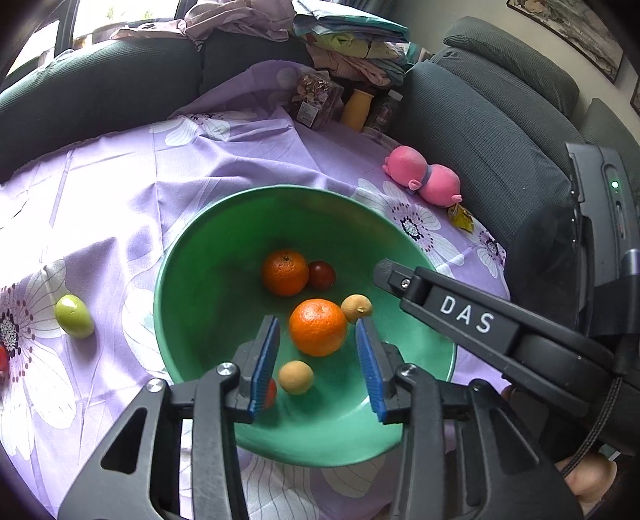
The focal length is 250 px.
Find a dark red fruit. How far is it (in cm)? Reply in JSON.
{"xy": [321, 275], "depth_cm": 22.6}
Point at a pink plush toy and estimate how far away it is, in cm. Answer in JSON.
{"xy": [423, 176], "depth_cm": 44.9}
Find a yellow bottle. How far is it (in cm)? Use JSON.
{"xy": [357, 108], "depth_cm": 56.0}
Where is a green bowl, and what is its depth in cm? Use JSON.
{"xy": [192, 256], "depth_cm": 15.1}
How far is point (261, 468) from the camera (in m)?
0.11
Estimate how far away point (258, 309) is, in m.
0.20
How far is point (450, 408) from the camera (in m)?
0.06
